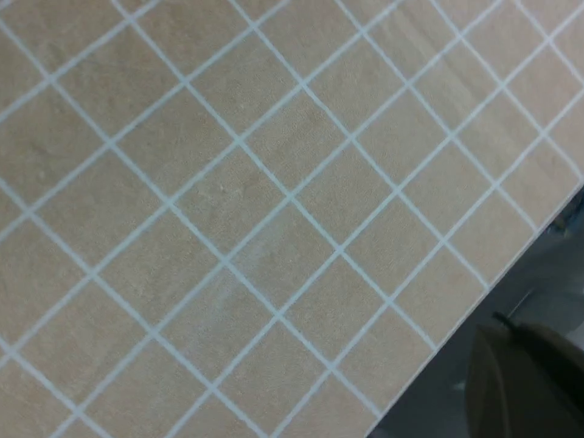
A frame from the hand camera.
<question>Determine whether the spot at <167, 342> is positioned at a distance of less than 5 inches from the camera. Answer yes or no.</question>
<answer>no</answer>
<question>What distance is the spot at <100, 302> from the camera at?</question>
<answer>10.2 inches from the camera.</answer>
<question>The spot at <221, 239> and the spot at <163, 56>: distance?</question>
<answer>The distance is about 3.9 inches.</answer>
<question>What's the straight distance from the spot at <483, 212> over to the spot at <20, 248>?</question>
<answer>Looks like 9.8 inches.</answer>
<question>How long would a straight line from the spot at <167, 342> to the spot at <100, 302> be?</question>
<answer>Estimated: 1.4 inches.</answer>
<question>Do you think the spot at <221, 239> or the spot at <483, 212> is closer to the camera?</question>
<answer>Pretty sure it's the spot at <221, 239>.</answer>
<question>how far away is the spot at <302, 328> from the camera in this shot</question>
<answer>Around 11.2 inches.</answer>
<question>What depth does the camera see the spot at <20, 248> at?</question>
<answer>Approximately 10.0 inches.</answer>
